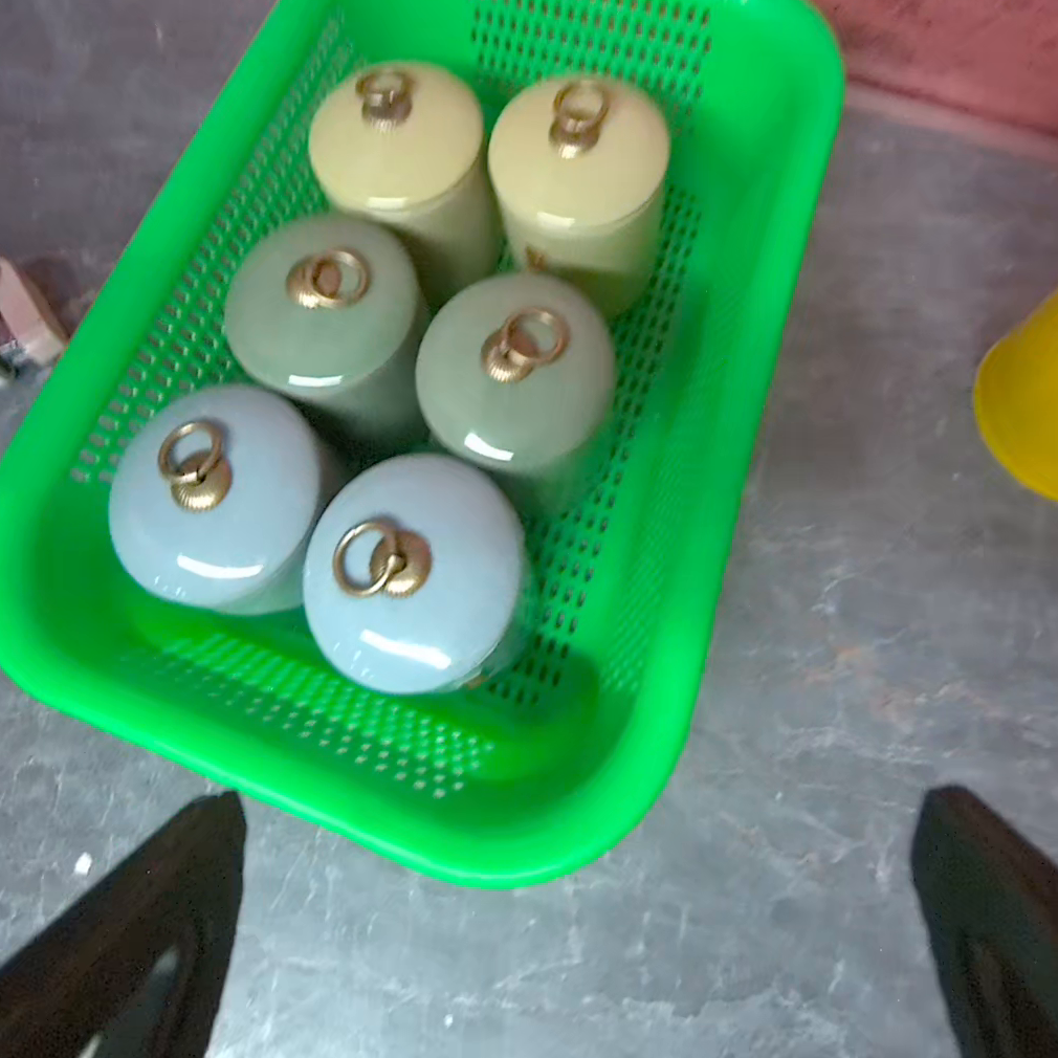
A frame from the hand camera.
<question>Is the arm more likely to bump nearby things while moving the pale grey tea canister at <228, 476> than while moving the green basket at <493, 785>? Answer in JSON.</question>
<answer>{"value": "no"}</answer>
<question>If claim one is that the green basket at <493, 785> is narrower than the pale grey tea canister and claim two is that the green basket at <493, 785> is wider than the pale grey tea canister, which is accurate, claim two or claim one? Answer in JSON.</question>
<answer>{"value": "claim two"}</answer>
<question>From the point of view of a person staring straight into this camera, is the pale grey tea canister toward their right or left? Answer in JSON.</question>
<answer>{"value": "right"}</answer>
<question>Which way, right or left, should you tell someone standing behind the camera and facing the same way to turn so the pale grey tea canister is straight ahead? Answer in JSON.</question>
<answer>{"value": "left"}</answer>
